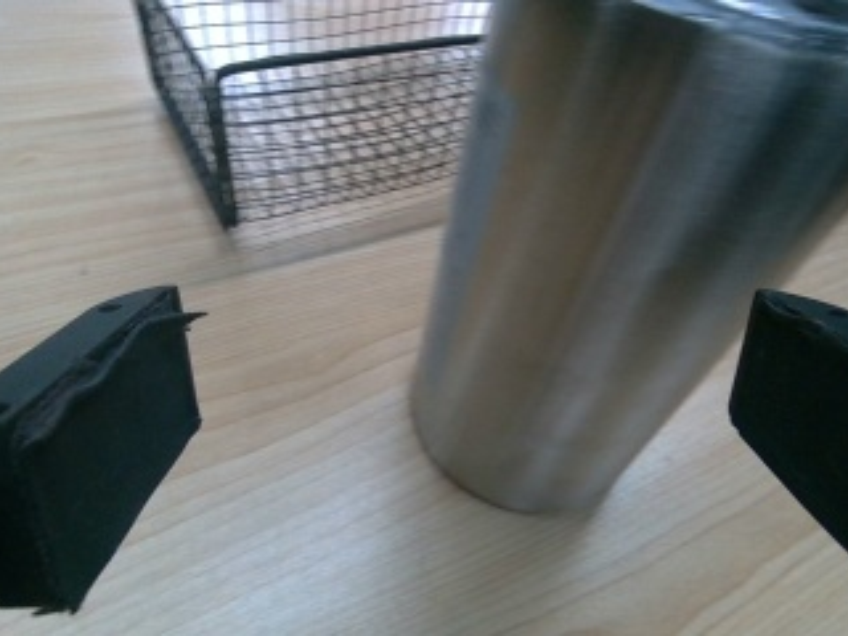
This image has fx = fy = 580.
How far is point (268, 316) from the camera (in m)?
0.25
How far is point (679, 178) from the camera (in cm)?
10.2
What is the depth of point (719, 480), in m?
0.22
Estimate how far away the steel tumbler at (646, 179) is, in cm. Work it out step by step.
True size ≈ 7.6 cm
Edges: (488, 44), (766, 282)
Apparent size = √((766 − 488)² + (282 − 44)²) = 366 px
Depth = focal length × true size ÷ apparent size = 580 × 7.6 ÷ 366 = 12.0 cm
